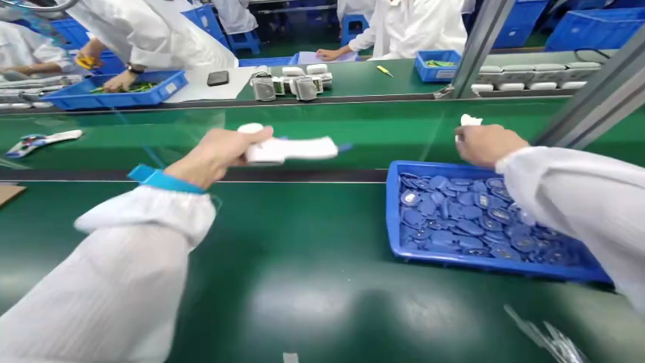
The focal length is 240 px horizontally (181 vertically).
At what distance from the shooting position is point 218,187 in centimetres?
45.5

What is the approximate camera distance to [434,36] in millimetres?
791

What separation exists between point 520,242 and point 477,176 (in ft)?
0.398

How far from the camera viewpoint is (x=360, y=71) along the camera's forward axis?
4.563ft

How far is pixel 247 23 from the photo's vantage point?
2.618m

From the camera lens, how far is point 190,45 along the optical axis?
0.842m

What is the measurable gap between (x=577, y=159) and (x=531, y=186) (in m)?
0.047

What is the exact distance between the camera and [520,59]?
41.92 inches

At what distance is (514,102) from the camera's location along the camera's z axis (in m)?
0.628

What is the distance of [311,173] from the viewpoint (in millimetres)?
634

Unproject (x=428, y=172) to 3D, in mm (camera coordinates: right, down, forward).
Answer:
(172, -22, 387)

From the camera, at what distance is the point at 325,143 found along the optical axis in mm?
370

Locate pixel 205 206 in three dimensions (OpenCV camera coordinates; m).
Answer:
(-0.127, 0.033, 0.273)

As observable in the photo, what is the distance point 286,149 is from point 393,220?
197 millimetres

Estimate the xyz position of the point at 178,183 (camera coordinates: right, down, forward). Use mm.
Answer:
(-150, 0, 254)

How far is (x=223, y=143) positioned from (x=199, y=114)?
38.53 inches
